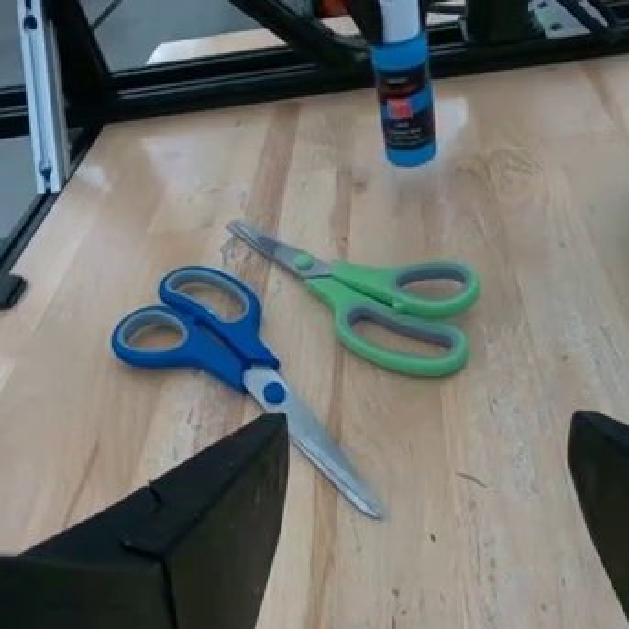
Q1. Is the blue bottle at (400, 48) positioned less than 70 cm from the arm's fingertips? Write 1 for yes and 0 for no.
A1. 1

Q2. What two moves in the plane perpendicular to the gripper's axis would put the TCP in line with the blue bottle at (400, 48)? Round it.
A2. The sideways and vertical offset from the gripper's axis to the blue bottle at (400, 48) is 1 cm to the right and 9 cm up.

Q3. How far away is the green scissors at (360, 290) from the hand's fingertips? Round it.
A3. I estimate 21 cm.

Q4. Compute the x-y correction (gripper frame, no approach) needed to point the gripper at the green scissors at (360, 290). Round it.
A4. It's 2 cm to the left and 4 cm down.

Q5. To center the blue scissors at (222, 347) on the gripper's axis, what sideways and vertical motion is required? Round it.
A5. The alignment correction needed for the blue scissors at (222, 347) in the end effector's frame is 9 cm to the left and 6 cm down.

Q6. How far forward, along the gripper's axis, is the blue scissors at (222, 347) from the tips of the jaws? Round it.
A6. Roughly 19 cm ahead of the tips.

